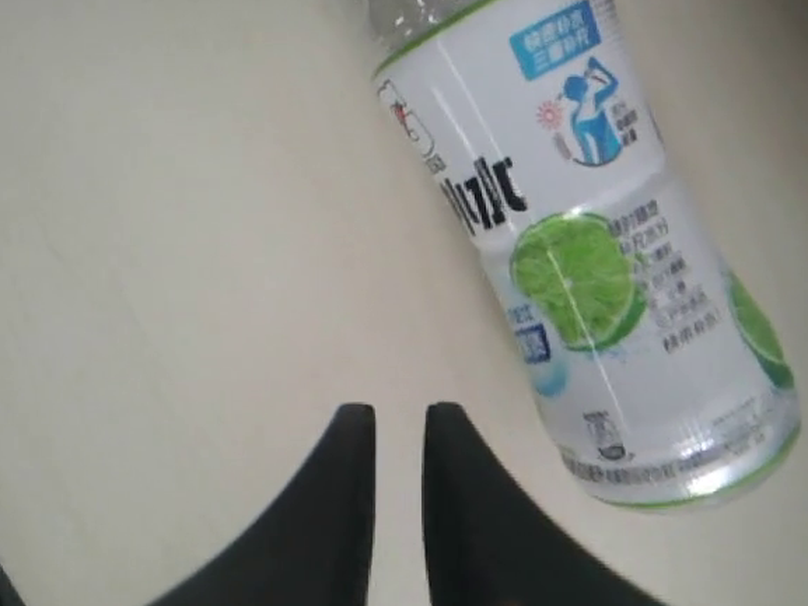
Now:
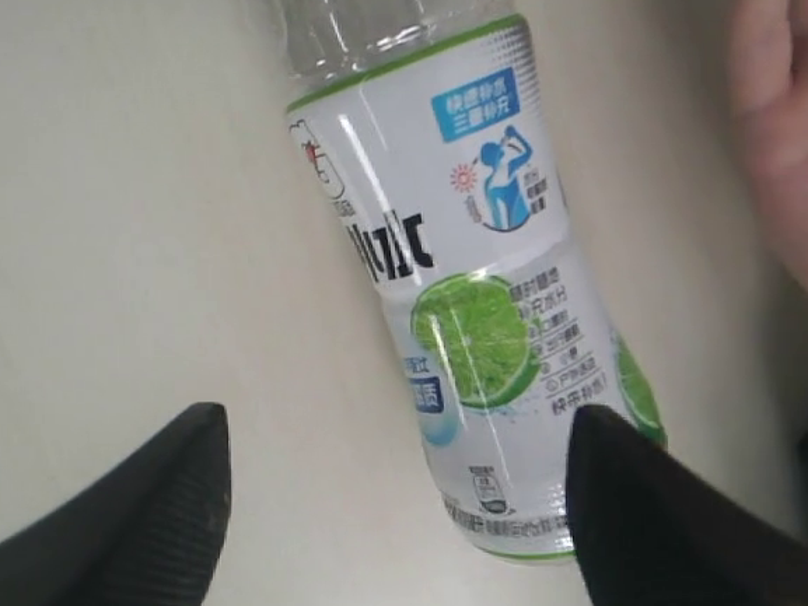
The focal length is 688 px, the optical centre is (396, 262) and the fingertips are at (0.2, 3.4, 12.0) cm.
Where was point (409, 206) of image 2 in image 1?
[497, 151]
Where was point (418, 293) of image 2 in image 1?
[514, 239]
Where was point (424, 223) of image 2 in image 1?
[513, 166]
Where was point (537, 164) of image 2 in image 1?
[624, 95]
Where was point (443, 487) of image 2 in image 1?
[558, 440]
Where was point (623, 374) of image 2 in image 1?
[738, 306]
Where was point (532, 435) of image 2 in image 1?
[646, 375]
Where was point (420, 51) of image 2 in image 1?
out of view
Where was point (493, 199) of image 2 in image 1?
[582, 133]
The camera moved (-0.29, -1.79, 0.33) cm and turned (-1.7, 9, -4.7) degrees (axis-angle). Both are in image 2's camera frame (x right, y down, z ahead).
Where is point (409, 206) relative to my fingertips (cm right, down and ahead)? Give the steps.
In image 1: (497, 151)
Lens distortion: small
With the camera's turn undone = (497, 151) rotated by (1.7, -9, 4.7) degrees = (398, 136)
Shift in y = 136 − 206 = -70 px
Pixels from centre = 136 − 262 = -126 px
Depth = (focal length × move down − pixels from centre × move ahead) / shift = (688 × (-1.79) − (-126) × 0.33) / (-70) = (-1231.52 − (-41.58)) / (-70) = -1189.94 / (-70) = 17.0 cm
Right of the camera = (x − centre x) × depth / focal length = (409 − 396) × 17.0 / 688 = 0.3 cm
Down from the camera = (y − centre y) × depth / focal length = (206 − 262) × 17.0 / 688 = -1.4 cm
From the fingertips = (right, down, depth) − fingertips = (0.3, -1.4, 17.0) − (0.2, 3.4, 12.0) = (0.1, -4.8, 5.0) cm
Is that point where the fingertips would close? no
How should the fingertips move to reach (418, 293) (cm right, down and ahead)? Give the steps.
In image 1: (514, 239)
Lens distortion: small
With the camera's turn undone = (514, 239) rotated by (1.7, -9, 4.7) degrees = (407, 224)
Shift in y = 224 − 293 = -69 px
Pixels from centre = 224 − 262 = -38 px
Depth = (focal length × move down − pixels from centre × move ahead) / shift = (688 × (-1.79) − (-38) × 0.33) / (-69) = (-1231.52 − (-12.54)) / (-69) = -1218.98 / (-69) = 17.7 cm
Right of the camera = (x − centre x) × depth / focal length = (418 − 396) × 17.7 / 688 = 0.6 cm
Down from the camera = (y − centre y) × depth / focal length = (293 − 262) × 17.7 / 688 = 0.8 cm
From the fingertips = (right, down, depth) − fingertips = (0.6, 0.8, 17.7) − (0.2, 3.4, 12.0) = (0.4, -2.6, 5.7) cm
Is that point where the fingertips would close? no
